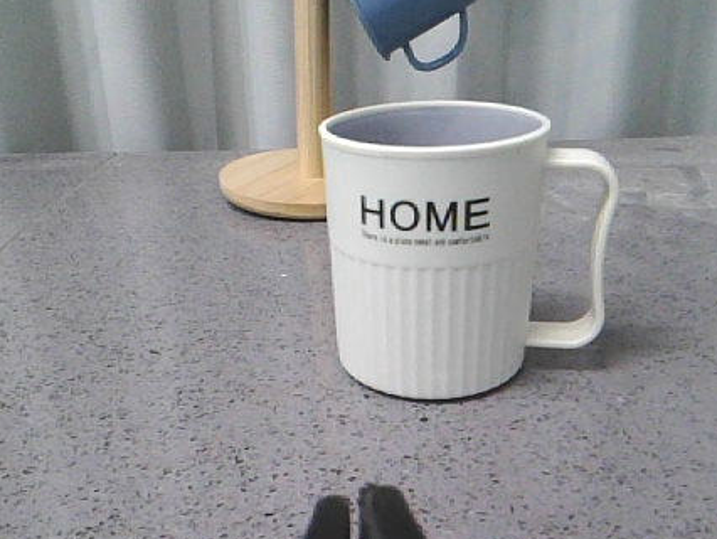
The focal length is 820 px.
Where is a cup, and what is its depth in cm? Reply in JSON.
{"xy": [435, 179], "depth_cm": 26.4}
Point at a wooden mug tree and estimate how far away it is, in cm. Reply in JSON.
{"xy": [273, 182], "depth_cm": 53.9}
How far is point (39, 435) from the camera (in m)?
0.297
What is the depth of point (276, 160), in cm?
58.7
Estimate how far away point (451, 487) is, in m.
0.261
